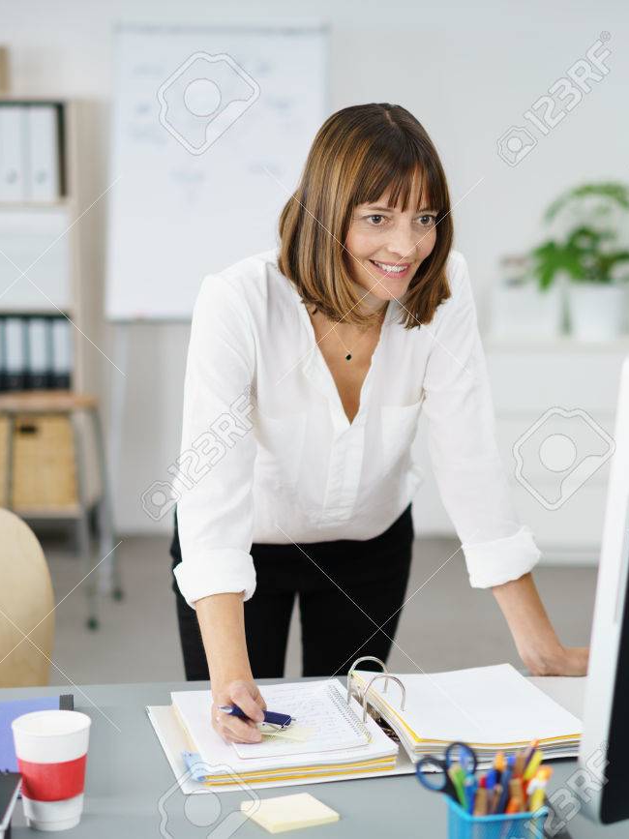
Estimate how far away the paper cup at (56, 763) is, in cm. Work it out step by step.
Endpoints: (51, 709), (51, 832)
Real size ≈ 13.7 cm
Apparent size = 832 - 709 = 123 px
Focal length ≈ 1920 px
Depth = focal length · real size / apparent size = 1920 · 13.7 / 123 = 213.9 cm
